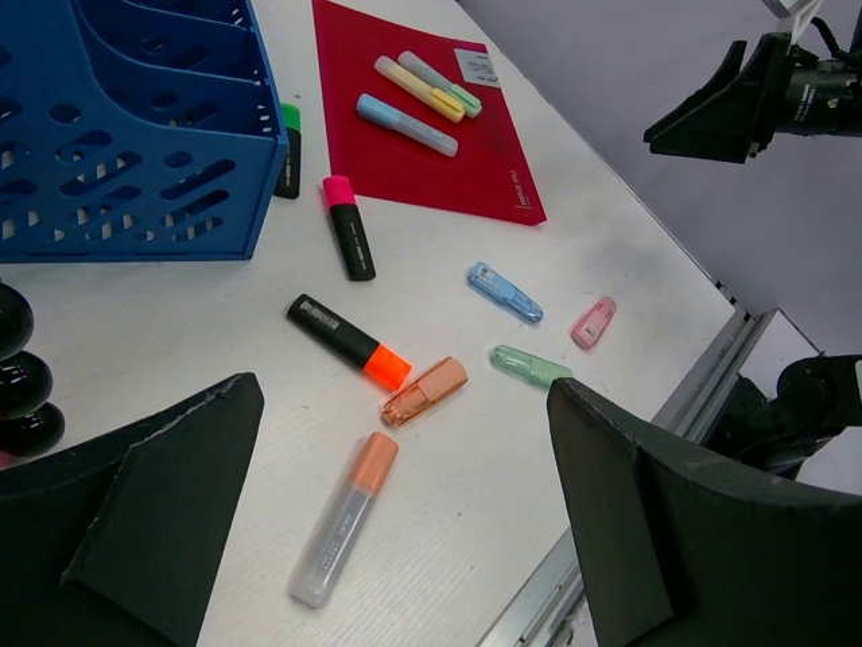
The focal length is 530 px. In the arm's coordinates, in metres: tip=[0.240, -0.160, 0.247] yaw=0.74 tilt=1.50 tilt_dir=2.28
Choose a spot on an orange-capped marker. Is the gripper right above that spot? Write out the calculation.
Orange-capped marker: pixel (327, 553)
Where the gripper would land: (253, 551)
Offset right in the picture ≈ 0.045 m
Offset up in the picture ≈ 0.001 m
Picture right, in the arm's axes = (cos(yaw), sin(yaw)) = (cos(0.74), sin(0.74)) = (0.738, 0.674)
Picture up, in the arm's axes = (-sin(yaw), cos(yaw)) = (-0.674, 0.738)
Move = offset right * picture right + offset up * picture up = 0.045 * (0.738, 0.674) + 0.001 * (-0.674, 0.738) = (0.033, 0.031) m
Target = tip + move = (0.240, -0.160) + (0.033, 0.031) = (0.273, -0.129) m
Length of the move = sqrt(0.033^2 + 0.031^2) = 0.045 m
Lined up (within 0.02 m)? 0.045 >= 0.02, so no
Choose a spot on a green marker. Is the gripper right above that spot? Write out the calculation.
Green marker: pixel (536, 371)
Where the gripper would land: (253, 551)
Offset right in the picture ≈ 0.219 m
Offset up in the picture ≈ 0.172 m
Picture right, in the arm's axes = (cos(yaw), sin(yaw)) = (cos(0.74), sin(0.74)) = (0.738, 0.674)
Picture up, in the arm's axes = (-sin(yaw), cos(yaw)) = (-0.674, 0.738)
Move = offset right * picture right + offset up * picture up = 0.219 * (0.738, 0.674) + 0.172 * (-0.674, 0.738) = (0.046, 0.275) m
Target = tip + move = (0.240, -0.160) + (0.046, 0.275) = (0.286, 0.115) m
Length of the move = sqrt(0.046^2 + 0.275^2) = 0.279 m
Lined up (within 0.02 m)? 0.279 >= 0.02, so no
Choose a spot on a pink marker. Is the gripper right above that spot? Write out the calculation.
Pink marker: pixel (587, 329)
Where the gripper would land: (253, 551)
Offset right in the picture ≈ 0.291 m
Offset up in the picture ≈ 0.238 m
Picture right, in the arm's axes = (cos(yaw), sin(yaw)) = (cos(0.74), sin(0.74)) = (0.738, 0.674)
Picture up, in the arm's axes = (-sin(yaw), cos(yaw)) = (-0.674, 0.738)
Move = offset right * picture right + offset up * picture up = 0.291 * (0.738, 0.674) + 0.238 * (-0.674, 0.738) = (0.054, 0.372) m
Target = tip + move = (0.240, -0.160) + (0.054, 0.372) = (0.294, 0.212) m
Length of the move = sqrt(0.054^2 + 0.372^2) = 0.376 m
Lined up (within 0.02 m)? 0.376 >= 0.02, so no
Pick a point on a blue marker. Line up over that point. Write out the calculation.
Blue marker: pixel (482, 276)
Where the gripper would land: (253, 551)
Offset right in the picture ≈ 0.166 m
Offset up in the picture ≈ 0.262 m
Picture right, in the arm's axes = (cos(yaw), sin(yaw)) = (cos(0.74), sin(0.74)) = (0.738, 0.674)
Picture up, in the arm's axes = (-sin(yaw), cos(yaw)) = (-0.674, 0.738)
Move = offset right * picture right + offset up * picture up = 0.166 * (0.738, 0.674) + 0.262 * (-0.674, 0.738) = (-0.054, 0.305) m
Target = tip + move = (0.240, -0.160) + (-0.054, 0.305) = (0.186, 0.145) m
Length of the move = sqrt((-0.054)^2 + 0.305^2) = 0.310 m
Lined up before the move (within 0.02 m)? 0.310 >= 0.02, so no
